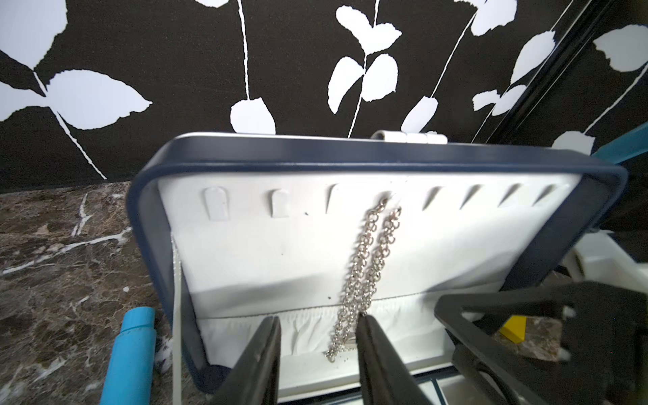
What are the components, in cm, of the vector that starts at the fingertips and ends at the blue cylinder? Use camera axes x right, y down, z forward.
Answer:
(-15.0, 8.9, 8.3)
